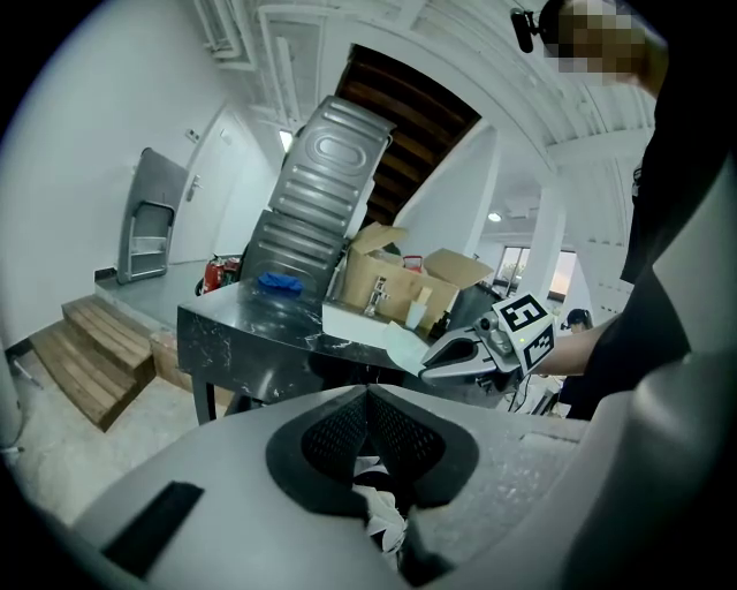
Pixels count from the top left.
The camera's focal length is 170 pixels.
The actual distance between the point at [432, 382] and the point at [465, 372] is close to 2 inches.
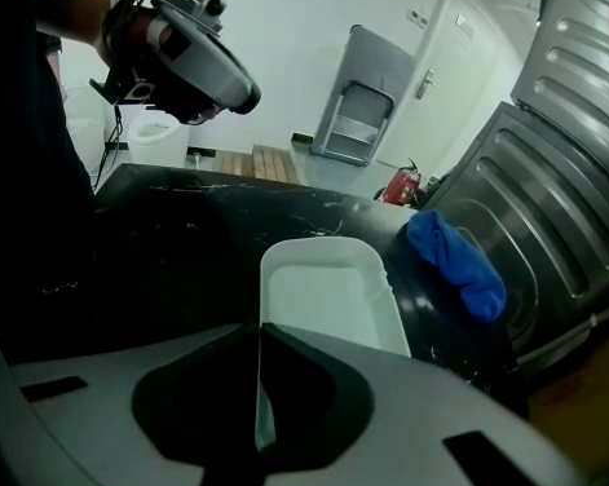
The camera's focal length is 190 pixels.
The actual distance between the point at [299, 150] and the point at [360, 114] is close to 25 inches.
